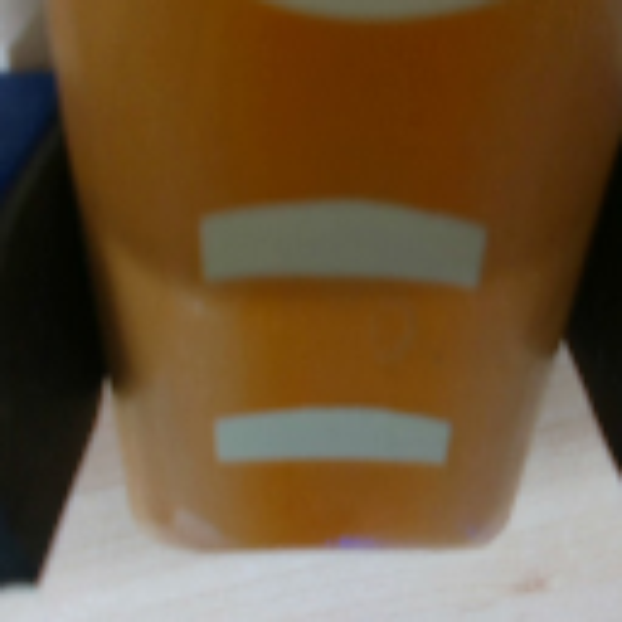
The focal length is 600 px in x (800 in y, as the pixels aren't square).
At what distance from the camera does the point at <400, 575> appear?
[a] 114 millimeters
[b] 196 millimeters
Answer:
a
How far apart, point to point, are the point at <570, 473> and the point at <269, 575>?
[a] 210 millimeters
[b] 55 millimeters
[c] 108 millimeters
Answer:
b
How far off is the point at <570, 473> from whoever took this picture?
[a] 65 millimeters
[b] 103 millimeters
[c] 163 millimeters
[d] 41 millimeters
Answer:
b
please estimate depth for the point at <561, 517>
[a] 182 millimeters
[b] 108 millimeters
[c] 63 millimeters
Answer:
b
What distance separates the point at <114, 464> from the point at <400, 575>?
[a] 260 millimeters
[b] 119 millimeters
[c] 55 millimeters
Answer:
c
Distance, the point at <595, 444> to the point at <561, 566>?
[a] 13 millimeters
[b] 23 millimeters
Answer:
b
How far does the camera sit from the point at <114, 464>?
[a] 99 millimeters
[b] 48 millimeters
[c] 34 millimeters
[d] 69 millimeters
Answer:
a
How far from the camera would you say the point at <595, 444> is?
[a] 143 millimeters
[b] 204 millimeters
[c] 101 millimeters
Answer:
c
